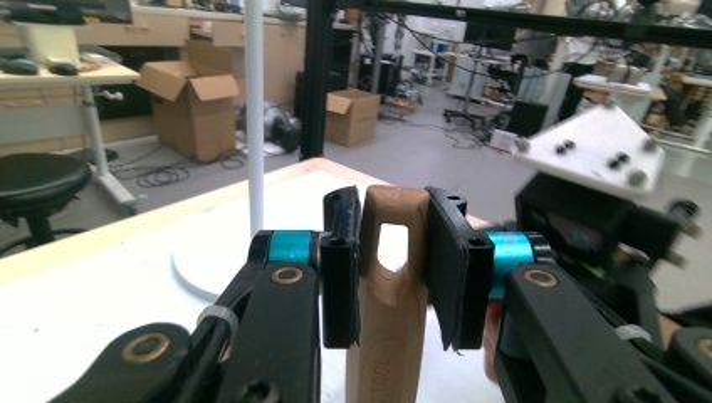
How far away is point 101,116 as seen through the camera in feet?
7.407

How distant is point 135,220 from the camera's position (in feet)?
1.769

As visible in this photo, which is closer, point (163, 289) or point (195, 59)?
point (163, 289)

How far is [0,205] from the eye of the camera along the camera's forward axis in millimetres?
945

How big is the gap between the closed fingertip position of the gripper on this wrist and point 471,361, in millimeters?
324

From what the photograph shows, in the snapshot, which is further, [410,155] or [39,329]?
[410,155]

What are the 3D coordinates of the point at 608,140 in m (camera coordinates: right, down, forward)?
(0.107, -0.026, 0.154)

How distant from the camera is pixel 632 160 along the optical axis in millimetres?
140

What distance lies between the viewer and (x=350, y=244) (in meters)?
0.080

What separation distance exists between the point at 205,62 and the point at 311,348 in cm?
272.4

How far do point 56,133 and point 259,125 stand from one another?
1830 mm

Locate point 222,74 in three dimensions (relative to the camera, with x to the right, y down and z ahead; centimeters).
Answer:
(-82.5, -78.2, 224.3)

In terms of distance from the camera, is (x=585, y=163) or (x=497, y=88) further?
(x=497, y=88)

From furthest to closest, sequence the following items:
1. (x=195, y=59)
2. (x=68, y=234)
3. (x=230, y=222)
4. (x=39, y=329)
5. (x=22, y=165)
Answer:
1. (x=195, y=59)
2. (x=68, y=234)
3. (x=22, y=165)
4. (x=230, y=222)
5. (x=39, y=329)

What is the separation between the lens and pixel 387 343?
0.101 meters

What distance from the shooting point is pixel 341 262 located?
0.079 meters

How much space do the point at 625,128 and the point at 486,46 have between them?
3.711 meters

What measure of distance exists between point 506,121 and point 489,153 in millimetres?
568

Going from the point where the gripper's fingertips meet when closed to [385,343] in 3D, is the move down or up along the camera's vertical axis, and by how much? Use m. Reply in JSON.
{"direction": "down", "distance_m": 0.032}

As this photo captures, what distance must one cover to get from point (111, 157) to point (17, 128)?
0.592 metres

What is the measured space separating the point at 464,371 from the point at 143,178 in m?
2.125

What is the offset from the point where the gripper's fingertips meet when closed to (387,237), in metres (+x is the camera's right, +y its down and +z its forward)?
(0.039, 0.050, 0.461)

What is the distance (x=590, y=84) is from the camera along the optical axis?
9.768ft

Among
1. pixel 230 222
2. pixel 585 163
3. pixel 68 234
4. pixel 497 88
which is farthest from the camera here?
pixel 497 88

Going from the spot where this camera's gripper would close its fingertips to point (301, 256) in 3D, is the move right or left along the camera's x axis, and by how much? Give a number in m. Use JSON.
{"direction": "left", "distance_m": 0.021}

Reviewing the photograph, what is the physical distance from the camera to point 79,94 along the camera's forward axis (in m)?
1.673

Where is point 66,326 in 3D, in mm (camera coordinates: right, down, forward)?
(-289, 125, 361)
